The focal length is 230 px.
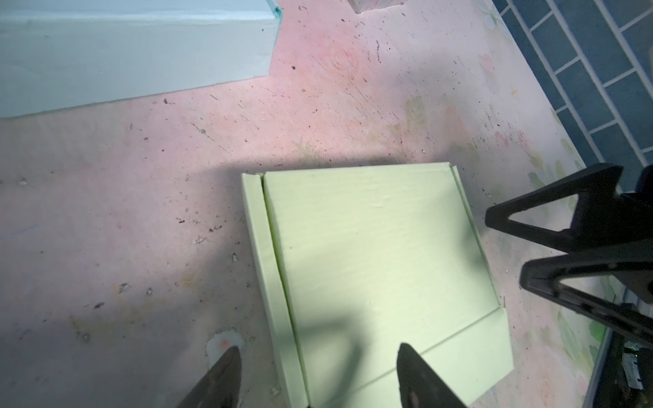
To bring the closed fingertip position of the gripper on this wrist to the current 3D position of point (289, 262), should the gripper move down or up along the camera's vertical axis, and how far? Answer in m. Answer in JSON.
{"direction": "up", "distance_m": 0.034}

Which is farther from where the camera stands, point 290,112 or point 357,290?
point 290,112

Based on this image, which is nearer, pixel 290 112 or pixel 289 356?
pixel 289 356

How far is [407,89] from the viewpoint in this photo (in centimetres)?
25.2

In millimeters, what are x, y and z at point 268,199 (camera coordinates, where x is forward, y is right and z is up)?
(110, -24, 10)

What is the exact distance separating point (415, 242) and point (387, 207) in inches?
1.04

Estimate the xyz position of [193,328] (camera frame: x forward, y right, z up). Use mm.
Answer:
(121, -65, -52)

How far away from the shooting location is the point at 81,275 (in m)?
0.108

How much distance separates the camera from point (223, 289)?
13.1 centimetres

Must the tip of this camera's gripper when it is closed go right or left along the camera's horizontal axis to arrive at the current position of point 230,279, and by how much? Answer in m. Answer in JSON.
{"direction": "left", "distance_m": 0.050}

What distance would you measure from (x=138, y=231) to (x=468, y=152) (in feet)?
1.054

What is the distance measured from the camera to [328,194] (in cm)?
12.3

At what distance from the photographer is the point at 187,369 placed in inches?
4.55

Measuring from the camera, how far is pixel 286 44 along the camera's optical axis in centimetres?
19.7

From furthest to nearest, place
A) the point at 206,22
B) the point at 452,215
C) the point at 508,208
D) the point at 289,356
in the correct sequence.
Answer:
the point at 508,208, the point at 452,215, the point at 206,22, the point at 289,356

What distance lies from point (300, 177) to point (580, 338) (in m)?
0.383

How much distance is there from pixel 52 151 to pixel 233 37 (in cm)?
11.1

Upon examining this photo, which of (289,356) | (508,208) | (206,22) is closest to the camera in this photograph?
(289,356)

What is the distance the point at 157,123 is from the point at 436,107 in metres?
0.278

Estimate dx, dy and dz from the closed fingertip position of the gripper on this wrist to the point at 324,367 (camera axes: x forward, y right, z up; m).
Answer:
(0.006, 0.004, -0.008)

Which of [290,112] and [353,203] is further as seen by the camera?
[290,112]

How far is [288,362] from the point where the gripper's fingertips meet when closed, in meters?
0.012

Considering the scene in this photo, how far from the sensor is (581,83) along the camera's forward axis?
0.431 m

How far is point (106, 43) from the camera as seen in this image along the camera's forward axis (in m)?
0.108

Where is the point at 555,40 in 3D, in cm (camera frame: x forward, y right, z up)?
(43.8, 45.2, 32.5)

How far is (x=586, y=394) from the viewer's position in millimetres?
248

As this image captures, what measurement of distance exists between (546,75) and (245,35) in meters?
0.623
